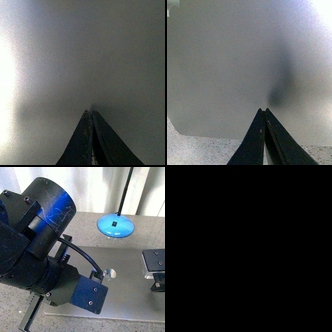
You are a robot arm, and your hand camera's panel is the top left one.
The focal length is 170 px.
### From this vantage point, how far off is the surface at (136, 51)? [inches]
4.1in

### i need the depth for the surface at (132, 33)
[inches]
4.0in

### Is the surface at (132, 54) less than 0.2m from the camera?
yep

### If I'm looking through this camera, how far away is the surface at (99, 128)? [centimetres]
8.2cm

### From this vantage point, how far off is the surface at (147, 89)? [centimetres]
11.0cm

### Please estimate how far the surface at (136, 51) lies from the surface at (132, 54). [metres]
0.003m

